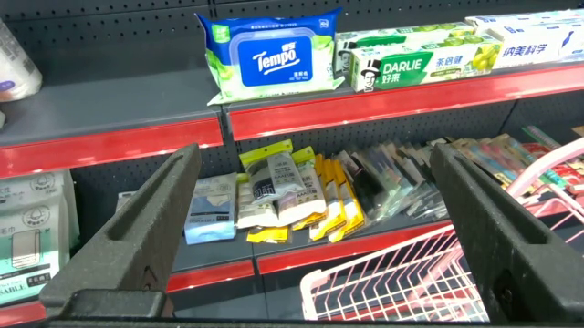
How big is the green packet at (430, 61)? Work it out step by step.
True size: about 22.4 cm
Opposite edges: (350, 72), (499, 53)
Size in the image = sqrt((499 - 350)^2 + (72 - 53)^2) = 150 px
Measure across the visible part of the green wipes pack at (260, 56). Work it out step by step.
True size: about 16.8 cm
Opposite edges: (207, 59), (333, 52)
Size in the image = sqrt((333 - 207)^2 + (59 - 52)^2) = 126 px
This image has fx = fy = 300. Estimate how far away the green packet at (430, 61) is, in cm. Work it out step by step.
Depth = focal length * true size / size in the image = 300 * 22.4 / 150 = 44.8 cm
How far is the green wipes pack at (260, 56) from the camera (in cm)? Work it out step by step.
Depth = focal length * true size / size in the image = 300 * 16.8 / 126 = 40.0 cm
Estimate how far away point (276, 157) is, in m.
0.823
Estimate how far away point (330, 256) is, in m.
0.737
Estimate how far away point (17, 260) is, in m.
0.662
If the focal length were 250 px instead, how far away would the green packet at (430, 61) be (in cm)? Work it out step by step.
Depth = focal length * true size / size in the image = 250 * 22.4 / 150 = 37.3 cm
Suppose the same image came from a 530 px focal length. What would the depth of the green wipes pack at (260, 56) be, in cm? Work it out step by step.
Depth = focal length * true size / size in the image = 530 * 16.8 / 126 = 70.7 cm
